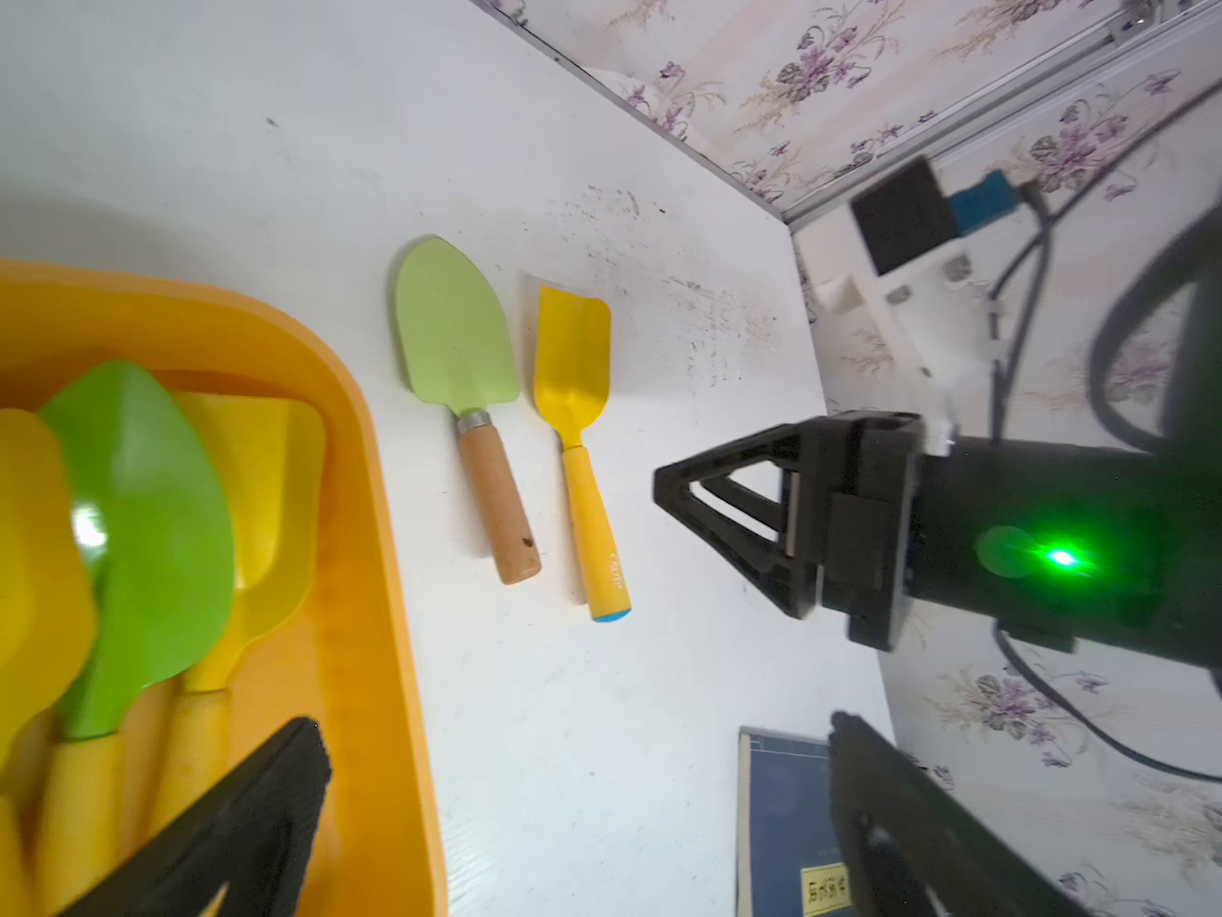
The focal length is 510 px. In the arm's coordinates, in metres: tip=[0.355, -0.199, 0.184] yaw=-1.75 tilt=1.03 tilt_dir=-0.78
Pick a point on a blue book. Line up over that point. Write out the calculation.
Blue book: at (781, 817)
Where the gripper would land: (307, 681)
Gap right in the picture ≈ 0.374 m
Gap up in the picture ≈ -0.118 m
Picture right, in the arm's axes = (cos(yaw), sin(yaw)) = (cos(-1.75), sin(-1.75)) = (-0.178, -0.984)
Picture up, in the arm's axes = (-sin(yaw), cos(yaw)) = (0.984, -0.178)
Move = gap right × picture right + gap up × picture up = 0.374 × (-0.178, -0.984) + (-0.118) × (0.984, -0.178) = (-0.183, -0.347) m
Target = tip + move = (0.355, -0.199) + (-0.183, -0.347) = (0.172, -0.546) m
Distance to move = √((-0.183)² + (-0.347)²) = 0.392 m
Lined up before moving (within 0.02 m)? 0.392 ≥ 0.02, so no
